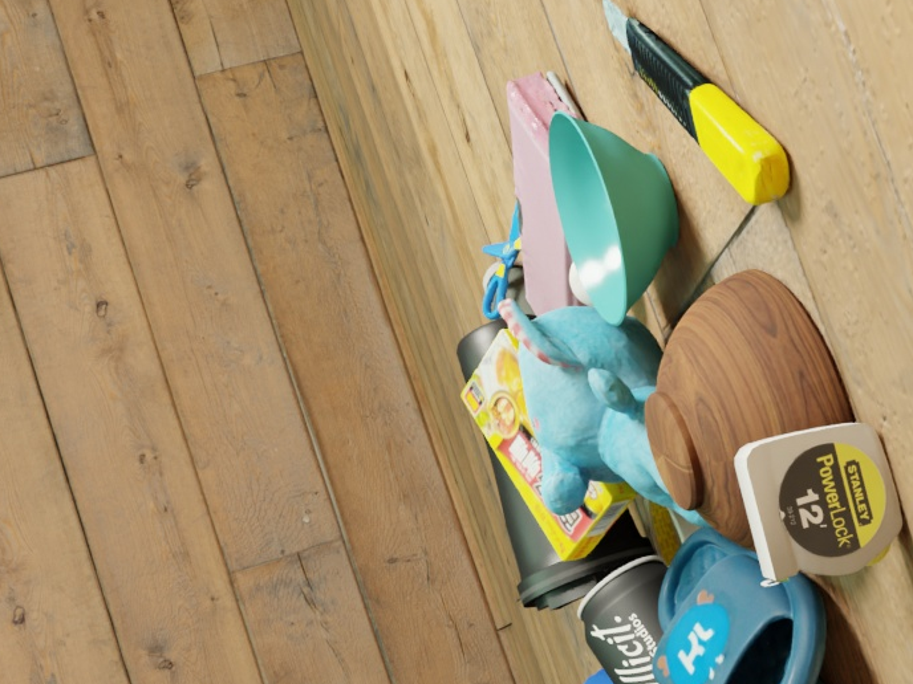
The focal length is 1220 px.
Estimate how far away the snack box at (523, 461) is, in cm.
84.0
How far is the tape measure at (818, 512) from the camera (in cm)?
51.3
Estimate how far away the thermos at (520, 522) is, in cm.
92.3
